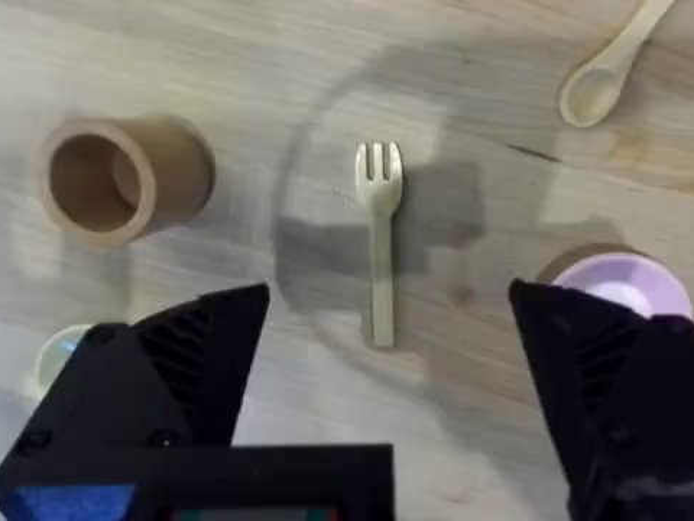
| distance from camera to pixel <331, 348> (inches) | 12 |
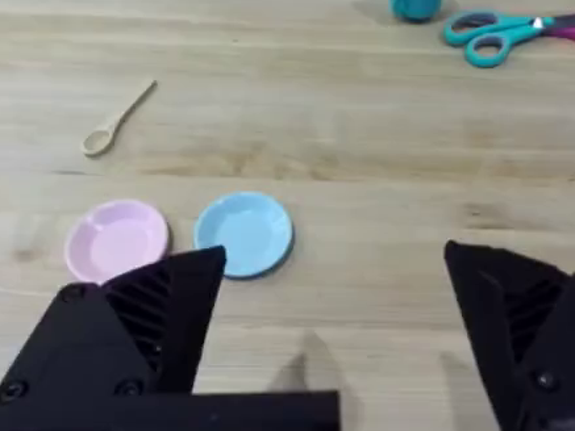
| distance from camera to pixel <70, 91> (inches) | 20 |
